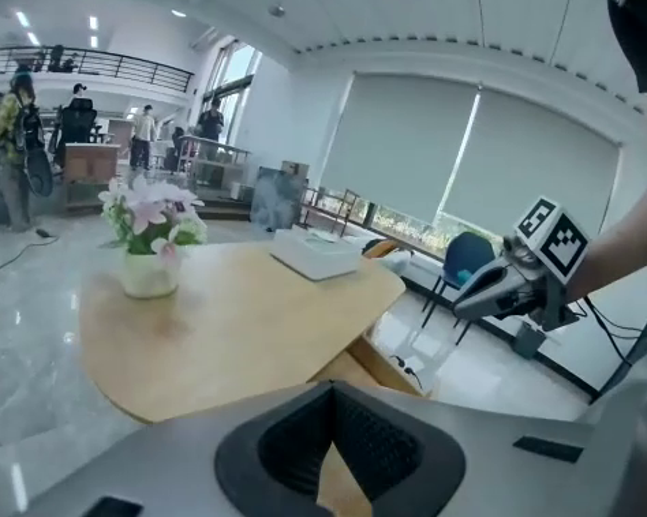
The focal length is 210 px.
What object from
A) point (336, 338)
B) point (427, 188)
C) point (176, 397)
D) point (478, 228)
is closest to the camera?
point (176, 397)

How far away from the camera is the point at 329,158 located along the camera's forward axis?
2.962m

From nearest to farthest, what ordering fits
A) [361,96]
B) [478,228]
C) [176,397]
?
[176,397], [478,228], [361,96]

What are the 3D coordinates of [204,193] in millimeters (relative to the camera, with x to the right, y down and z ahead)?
(-1856, -1058, 2966)

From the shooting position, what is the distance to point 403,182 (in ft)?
7.933

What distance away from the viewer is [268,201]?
273.7 centimetres

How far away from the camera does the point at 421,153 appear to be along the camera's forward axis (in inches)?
88.65

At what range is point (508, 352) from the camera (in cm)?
145.7

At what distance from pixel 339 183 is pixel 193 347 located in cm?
296.7

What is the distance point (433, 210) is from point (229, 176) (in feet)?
11.955

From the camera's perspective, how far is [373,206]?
2780mm

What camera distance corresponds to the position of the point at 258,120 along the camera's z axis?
3544 millimetres

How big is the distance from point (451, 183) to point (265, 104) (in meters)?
3.500

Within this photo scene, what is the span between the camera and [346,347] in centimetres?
35.7

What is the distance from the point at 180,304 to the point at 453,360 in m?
1.533

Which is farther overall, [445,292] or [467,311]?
[445,292]

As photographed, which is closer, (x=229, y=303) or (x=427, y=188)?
(x=229, y=303)

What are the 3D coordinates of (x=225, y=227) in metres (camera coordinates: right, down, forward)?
(-1.214, -0.409, 2.463)

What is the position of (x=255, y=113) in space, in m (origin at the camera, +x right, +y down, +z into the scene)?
(-1.305, -2.845, 3.580)

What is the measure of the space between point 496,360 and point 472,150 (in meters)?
2.170

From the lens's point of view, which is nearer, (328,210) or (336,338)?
(336,338)

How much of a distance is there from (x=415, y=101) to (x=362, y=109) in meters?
0.732

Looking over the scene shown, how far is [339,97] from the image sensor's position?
265.1cm
